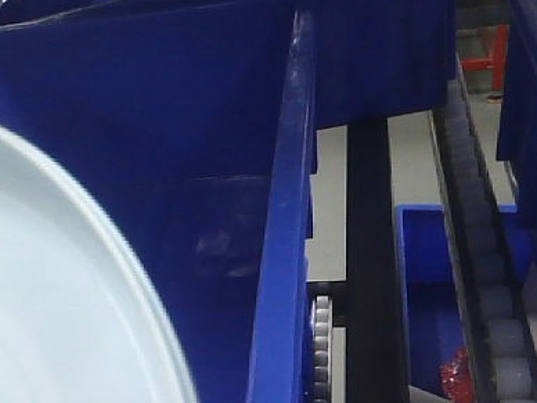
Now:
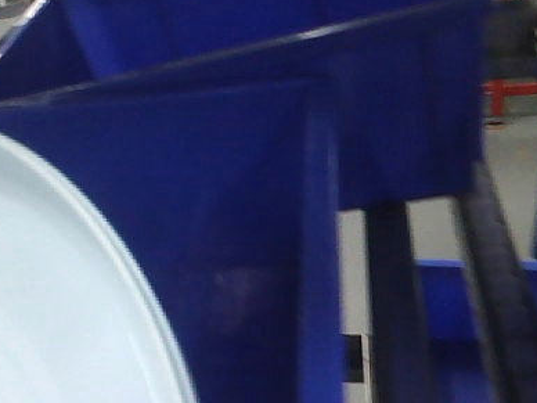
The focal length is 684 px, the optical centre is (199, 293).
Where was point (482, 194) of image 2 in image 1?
[458, 112]
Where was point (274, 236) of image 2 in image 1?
[263, 146]
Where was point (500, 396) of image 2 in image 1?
[459, 275]
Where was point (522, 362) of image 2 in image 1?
[481, 247]
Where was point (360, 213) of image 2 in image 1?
[342, 130]
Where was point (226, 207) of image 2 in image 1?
[219, 118]
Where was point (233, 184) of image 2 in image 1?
[225, 96]
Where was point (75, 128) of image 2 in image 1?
[82, 43]
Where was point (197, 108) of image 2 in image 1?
[192, 22]
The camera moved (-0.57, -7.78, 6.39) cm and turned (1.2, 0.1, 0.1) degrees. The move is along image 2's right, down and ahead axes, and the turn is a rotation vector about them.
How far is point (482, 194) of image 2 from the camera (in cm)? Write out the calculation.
Match in image 1: (458, 112)
Lens distortion: small
Corrected for the turn = (458, 112) rotated by (-1.2, -0.1, -0.1) degrees = (455, 127)
Shift in y = 127 - 194 = -67 px
Pixels from centre = 127 - 293 = -166 px
Depth = (focal length * move down - pixels from centre * move ahead) / shift = (684 * (-7.78) - (-166) * 6.39) / (-67) = (-5321.52 - (-1060.74)) / (-67) = -4260.78 / (-67) = 63.6 cm
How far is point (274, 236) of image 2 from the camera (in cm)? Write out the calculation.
Match in image 1: (263, 146)
Lens distortion: small
Corrected for the turn = (263, 146) rotated by (-1.2, -0.1, -0.1) degrees = (261, 161)
Shift in y = 161 - 236 = -75 px
Pixels from centre = 161 - 293 = -132 px
Depth = (focal length * move down - pixels from centre * move ahead) / shift = (684 * (-7.78) - (-132) * 6.39) / (-75) = (-5321.52 - (-843.48)) / (-75) = -4478.04 / (-75) = 59.7 cm
